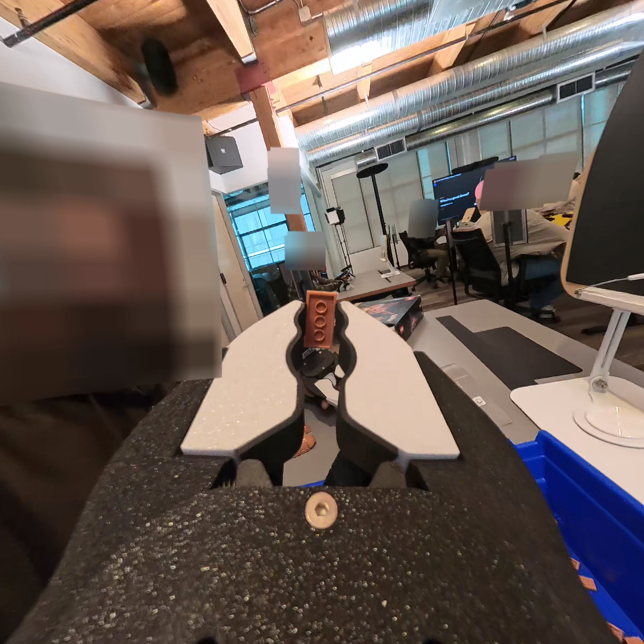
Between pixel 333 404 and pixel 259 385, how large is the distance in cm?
42.0

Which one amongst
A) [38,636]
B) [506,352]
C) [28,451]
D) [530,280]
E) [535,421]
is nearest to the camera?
[38,636]

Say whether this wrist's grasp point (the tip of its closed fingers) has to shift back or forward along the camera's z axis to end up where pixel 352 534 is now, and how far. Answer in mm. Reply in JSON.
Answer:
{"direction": "back", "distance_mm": 97}

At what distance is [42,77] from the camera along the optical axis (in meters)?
1.923

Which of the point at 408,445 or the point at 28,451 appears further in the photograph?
the point at 28,451

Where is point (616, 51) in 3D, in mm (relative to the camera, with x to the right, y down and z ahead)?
(4603, -4230, 4225)

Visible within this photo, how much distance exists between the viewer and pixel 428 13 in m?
2.077

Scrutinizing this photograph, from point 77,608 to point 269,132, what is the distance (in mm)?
3620

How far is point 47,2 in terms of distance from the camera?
1.893 meters

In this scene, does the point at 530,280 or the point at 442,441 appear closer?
the point at 442,441

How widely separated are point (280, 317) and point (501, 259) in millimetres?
2560

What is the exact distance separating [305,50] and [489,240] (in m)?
2.589

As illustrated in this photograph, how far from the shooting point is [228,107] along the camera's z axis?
301.6cm

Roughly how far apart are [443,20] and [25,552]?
11.547 ft

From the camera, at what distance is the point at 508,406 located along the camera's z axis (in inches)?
17.56

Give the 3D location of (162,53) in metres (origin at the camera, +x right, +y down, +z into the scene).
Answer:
(-1.526, -2.578, 2.591)

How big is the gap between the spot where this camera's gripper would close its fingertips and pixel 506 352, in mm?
618

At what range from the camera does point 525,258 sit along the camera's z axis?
6.864 ft

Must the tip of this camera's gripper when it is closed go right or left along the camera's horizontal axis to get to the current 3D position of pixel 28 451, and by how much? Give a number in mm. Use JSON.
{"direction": "left", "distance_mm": 349}

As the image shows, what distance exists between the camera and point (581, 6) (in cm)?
397.4

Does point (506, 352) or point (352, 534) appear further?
point (506, 352)

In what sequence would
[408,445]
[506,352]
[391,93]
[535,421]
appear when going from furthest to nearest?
[391,93] > [506,352] > [535,421] > [408,445]

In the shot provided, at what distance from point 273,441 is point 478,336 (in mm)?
766

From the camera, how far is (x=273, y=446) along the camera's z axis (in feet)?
0.225

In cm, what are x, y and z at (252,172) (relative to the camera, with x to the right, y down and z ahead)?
(-112.7, -241.4, 437.5)

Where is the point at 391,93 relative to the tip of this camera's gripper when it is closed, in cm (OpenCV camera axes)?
(105.6, -347.5, 397.3)

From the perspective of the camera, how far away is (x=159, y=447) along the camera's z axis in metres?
0.063
